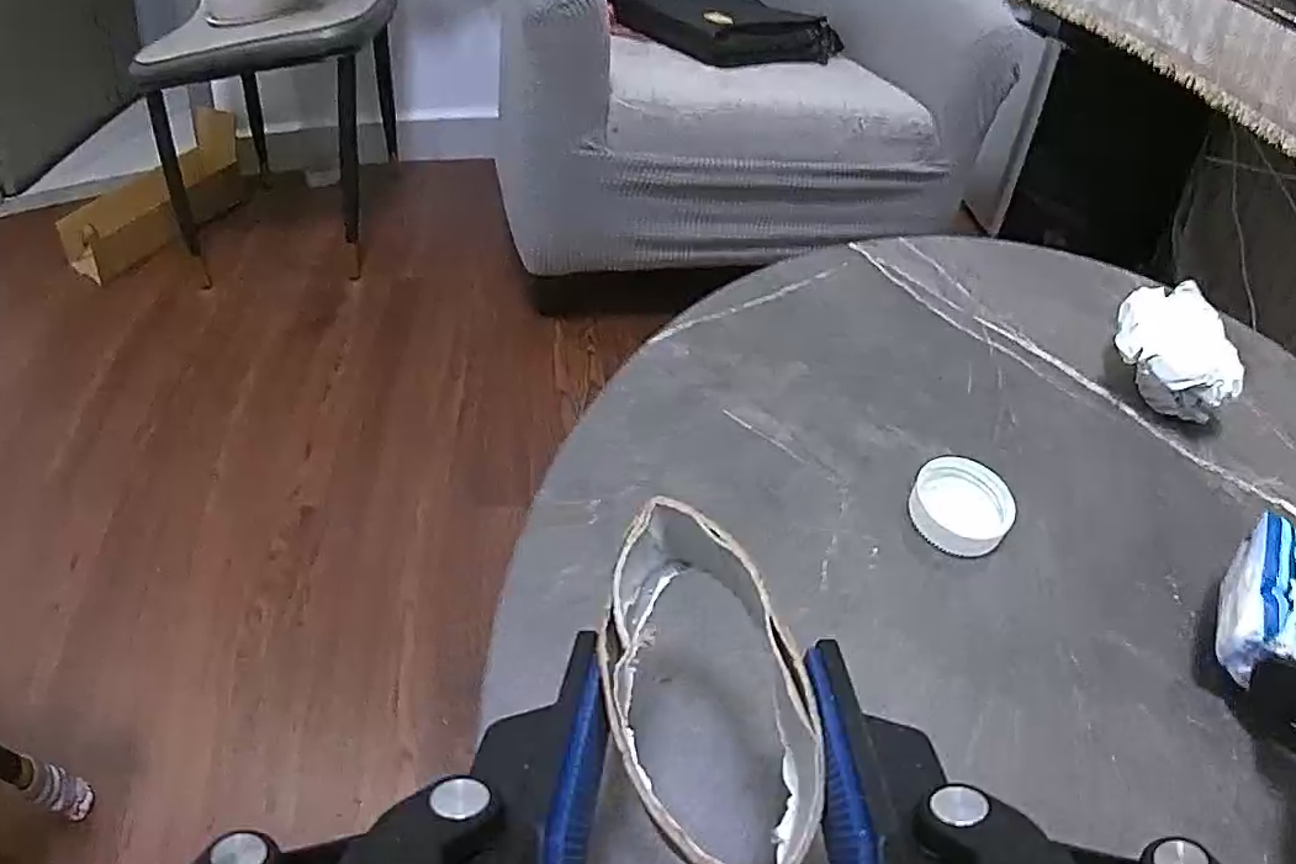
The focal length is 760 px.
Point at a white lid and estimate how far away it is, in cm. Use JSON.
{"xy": [961, 503], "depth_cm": 20.9}
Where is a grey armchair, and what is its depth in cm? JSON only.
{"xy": [639, 153], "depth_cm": 88.4}
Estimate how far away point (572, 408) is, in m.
0.982
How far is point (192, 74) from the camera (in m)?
0.819
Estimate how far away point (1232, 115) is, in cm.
84.0
